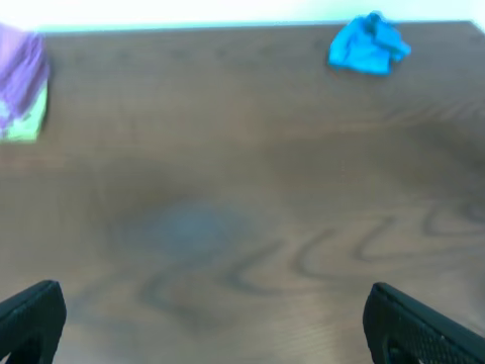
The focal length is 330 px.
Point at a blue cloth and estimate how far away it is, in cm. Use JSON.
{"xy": [367, 46], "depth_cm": 72.1}
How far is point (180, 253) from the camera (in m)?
0.444
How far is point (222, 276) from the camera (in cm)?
43.5
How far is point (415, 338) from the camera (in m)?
0.072
